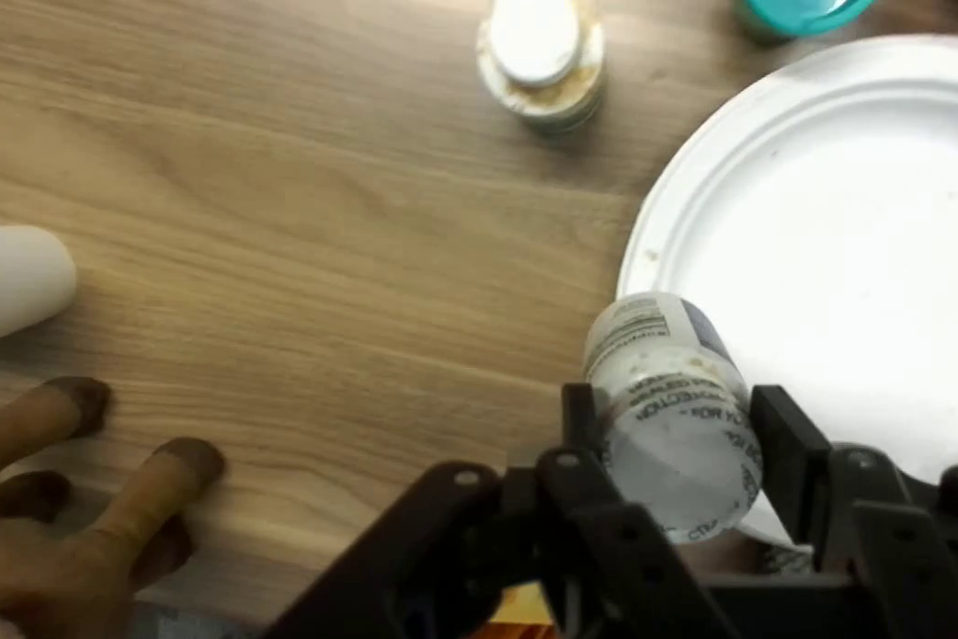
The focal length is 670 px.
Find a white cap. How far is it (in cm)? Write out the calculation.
Location: (535, 33)
Edge pixels: (489, 43), (579, 43)
Span in the image = 579 - 489 = 90 px
Physical span: about 2.6 cm
Depth = focal length * physical span / span in the image = 670 * 2.6 / 90 = 19.4 cm
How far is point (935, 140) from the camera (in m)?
0.269
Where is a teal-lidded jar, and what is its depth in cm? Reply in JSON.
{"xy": [784, 28], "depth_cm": 22.8}
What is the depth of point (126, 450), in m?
0.350
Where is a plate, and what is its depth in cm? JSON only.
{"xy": [886, 212], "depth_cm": 28.7}
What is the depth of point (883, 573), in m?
0.089
